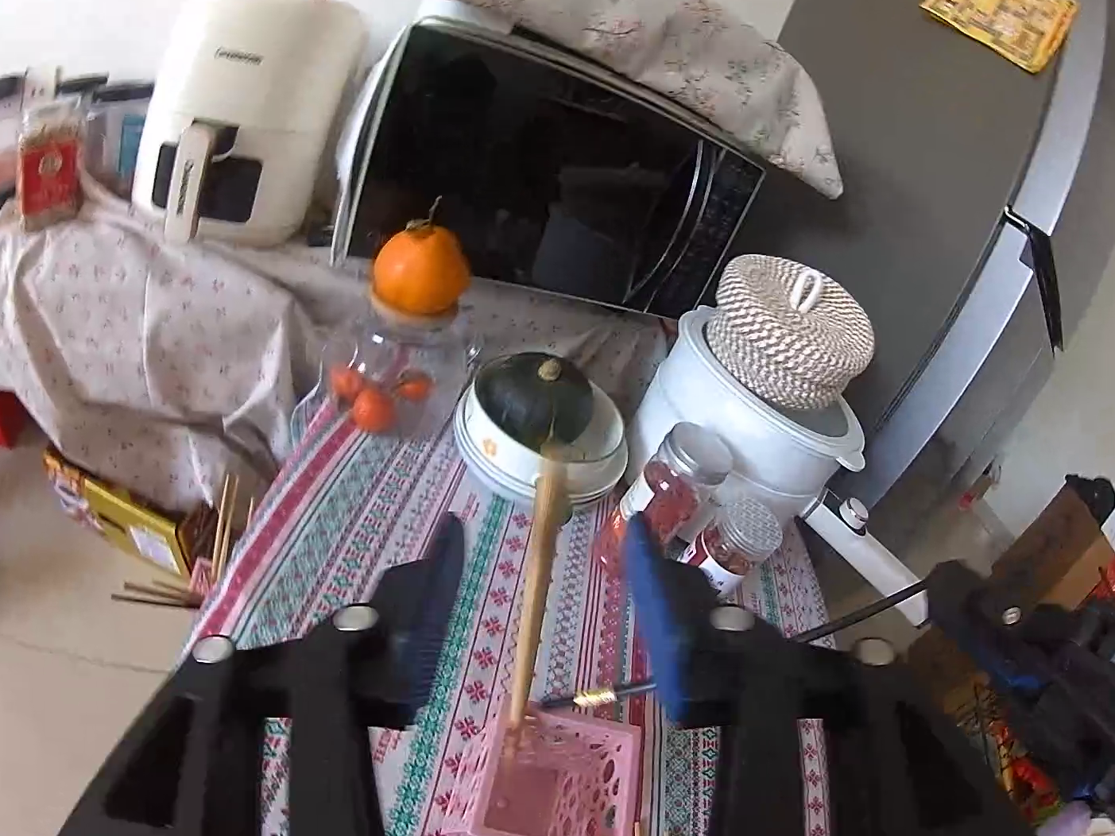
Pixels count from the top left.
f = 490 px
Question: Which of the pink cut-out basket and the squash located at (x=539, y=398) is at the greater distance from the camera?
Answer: the squash

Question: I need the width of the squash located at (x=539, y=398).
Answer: 10.1 centimeters

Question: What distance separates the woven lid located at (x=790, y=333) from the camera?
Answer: 34.8 centimeters

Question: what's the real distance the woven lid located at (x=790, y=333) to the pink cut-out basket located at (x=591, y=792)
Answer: 34.6 centimeters

